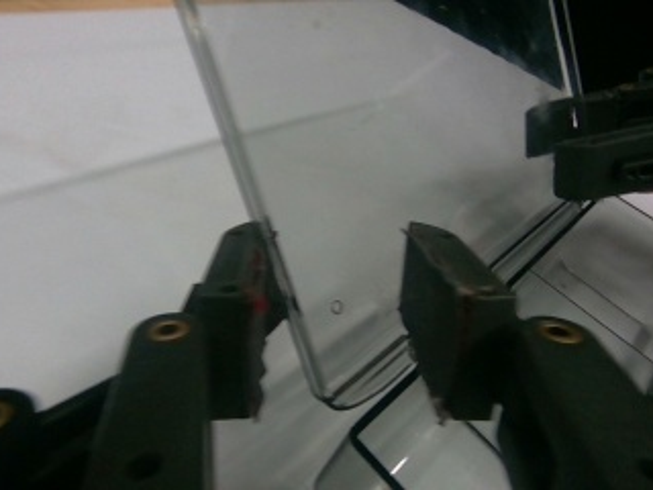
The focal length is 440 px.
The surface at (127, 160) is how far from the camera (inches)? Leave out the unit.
7.8

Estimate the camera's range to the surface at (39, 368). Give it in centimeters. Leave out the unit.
12.4

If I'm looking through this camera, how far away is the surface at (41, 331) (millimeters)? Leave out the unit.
131

